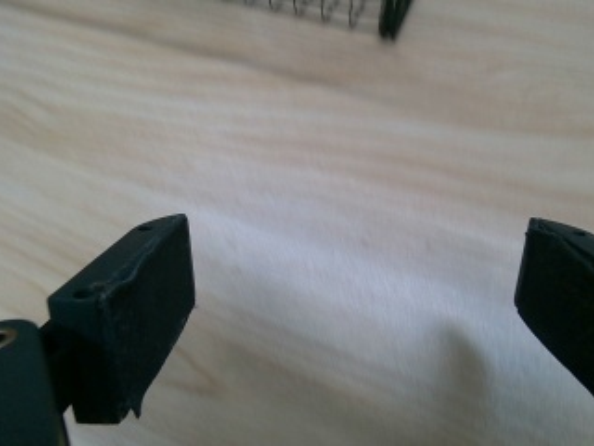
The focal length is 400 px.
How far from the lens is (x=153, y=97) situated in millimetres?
164

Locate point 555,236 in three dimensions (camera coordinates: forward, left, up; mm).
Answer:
(79, -53, -3)

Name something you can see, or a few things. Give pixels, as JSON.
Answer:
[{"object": "basket", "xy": [390, 17]}]

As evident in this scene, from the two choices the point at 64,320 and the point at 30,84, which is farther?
the point at 30,84

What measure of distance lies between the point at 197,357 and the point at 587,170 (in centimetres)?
14.6

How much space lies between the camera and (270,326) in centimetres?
11.5

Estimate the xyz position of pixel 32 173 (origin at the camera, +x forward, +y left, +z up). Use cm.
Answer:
(14.6, 9.2, 1.7)

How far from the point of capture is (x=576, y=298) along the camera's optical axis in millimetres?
74

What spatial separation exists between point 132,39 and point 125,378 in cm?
16.3

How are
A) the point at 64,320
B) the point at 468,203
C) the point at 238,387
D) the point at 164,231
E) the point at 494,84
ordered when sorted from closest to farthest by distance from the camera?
the point at 64,320
the point at 164,231
the point at 238,387
the point at 468,203
the point at 494,84

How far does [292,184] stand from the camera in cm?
14.0

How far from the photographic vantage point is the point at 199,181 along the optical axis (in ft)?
0.47

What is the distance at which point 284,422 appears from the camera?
102 mm

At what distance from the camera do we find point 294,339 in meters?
0.11

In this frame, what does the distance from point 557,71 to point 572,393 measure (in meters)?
0.13

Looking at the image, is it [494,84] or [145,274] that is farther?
[494,84]

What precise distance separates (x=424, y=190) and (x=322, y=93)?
0.193ft

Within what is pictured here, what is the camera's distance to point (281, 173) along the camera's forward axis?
14.2 cm
